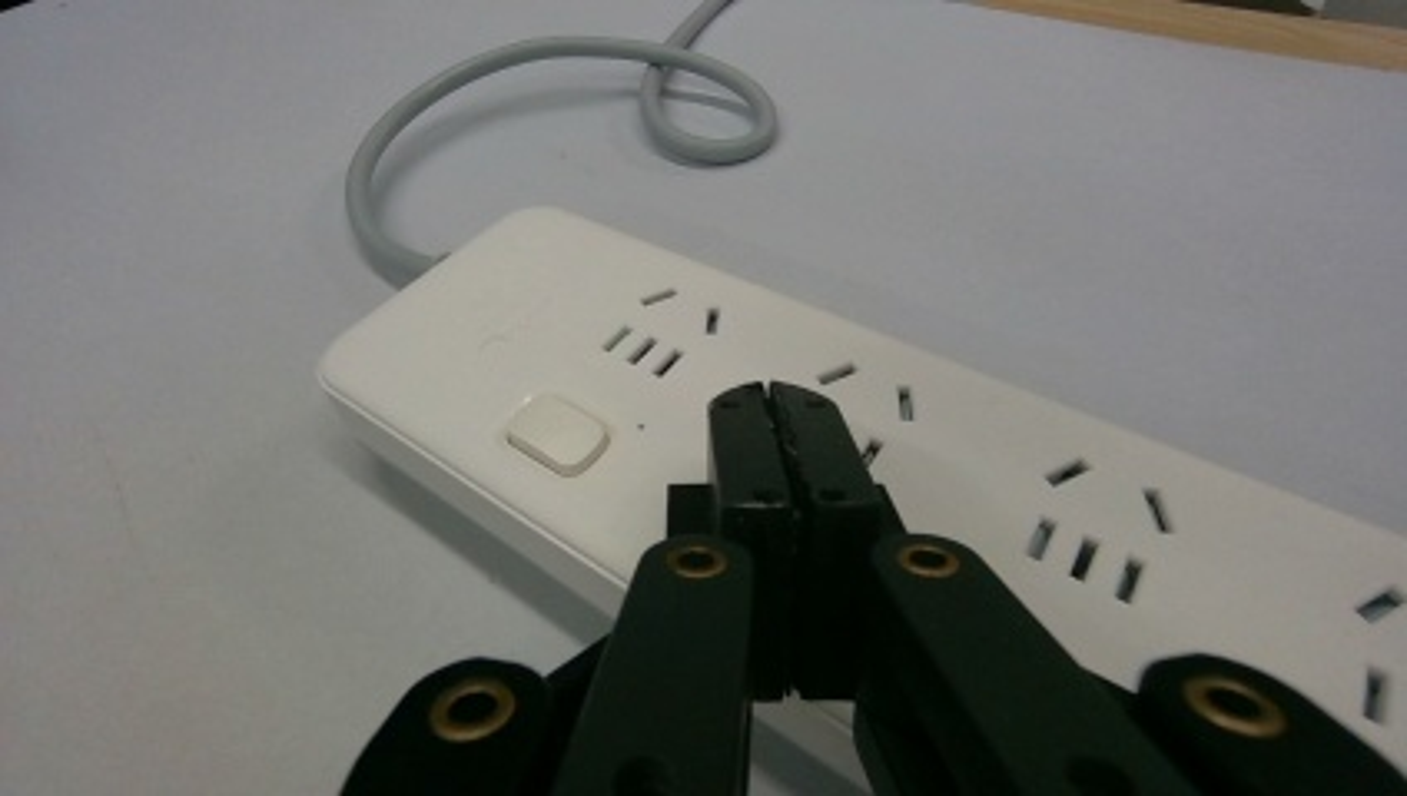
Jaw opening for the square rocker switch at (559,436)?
Around 1.2 cm
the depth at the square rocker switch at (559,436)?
Around 12.6 cm
